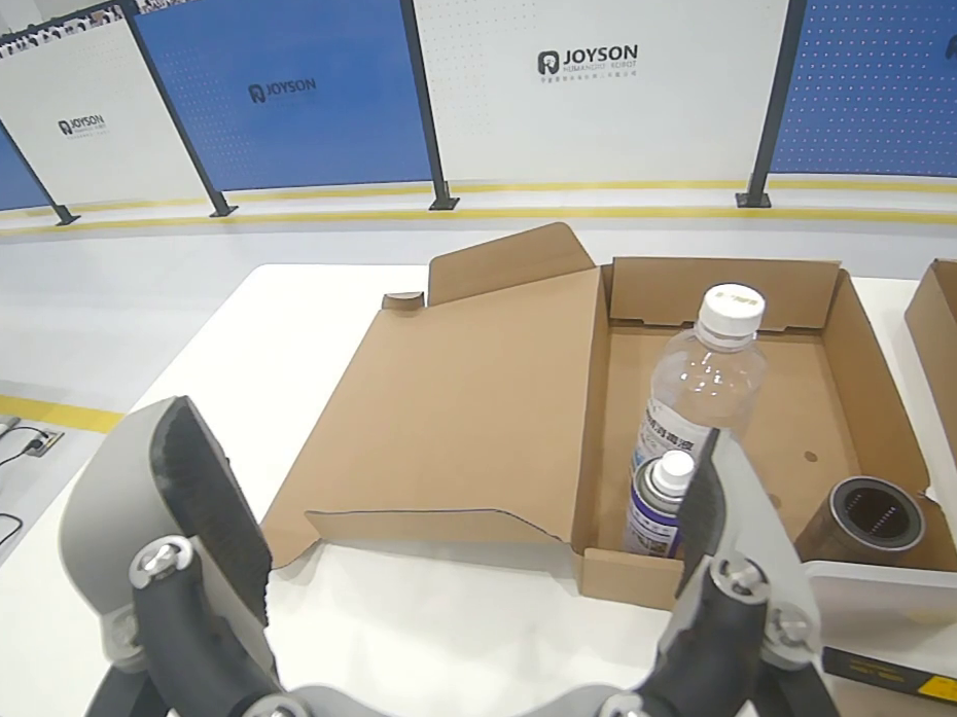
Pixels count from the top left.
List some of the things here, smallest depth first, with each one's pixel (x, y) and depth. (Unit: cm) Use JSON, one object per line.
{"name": "clear plastic bottle", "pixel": [710, 374], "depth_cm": 27.2}
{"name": "small spray can", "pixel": [659, 486], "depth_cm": 27.8}
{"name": "dark cylindrical container", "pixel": [862, 518], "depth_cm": 29.2}

